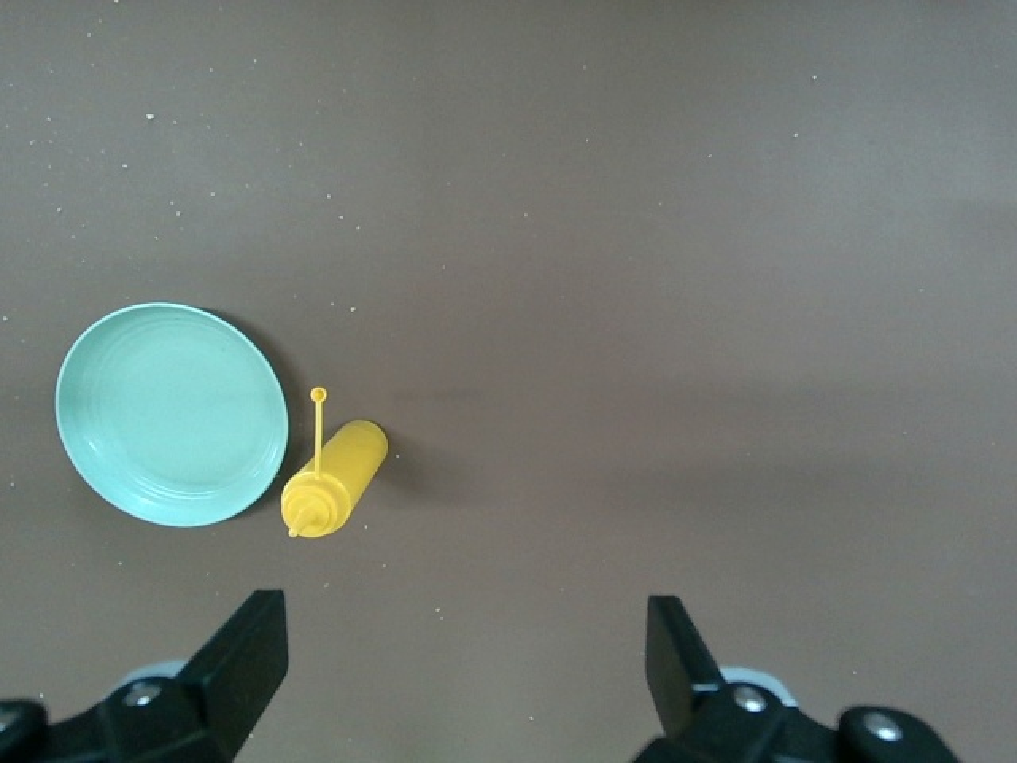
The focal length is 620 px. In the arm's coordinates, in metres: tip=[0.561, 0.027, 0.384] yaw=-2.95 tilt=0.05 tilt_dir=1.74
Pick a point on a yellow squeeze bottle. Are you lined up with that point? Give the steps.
Yellow squeeze bottle: pixel (323, 493)
Going straight down, the gripper lands at: (496, 379)
Gap right in the image ≈ -0.114 m
Gap up in the image ≈ -0.053 m
Image right, in the arm's axes = (cos(yaw), sin(yaw)) = (cos(-2.95), sin(-2.95)) = (-0.982, -0.190)
Image up, in the arm's axes = (-sin(yaw), cos(yaw)) = (0.190, -0.982)
Move = gap right · image right + gap up · image up = -0.114 · (-0.982, -0.190) + (-0.053) · (0.190, -0.982) = (0.102, 0.074) m
Goal = tip + move = (0.561, 0.027) + (0.102, 0.074) = (0.663, 0.101) m
Distance to move = √(0.102² + 0.074²) = 0.126 m
Lined up (within 0.02 m)? 0.126 ≥ 0.02, so no
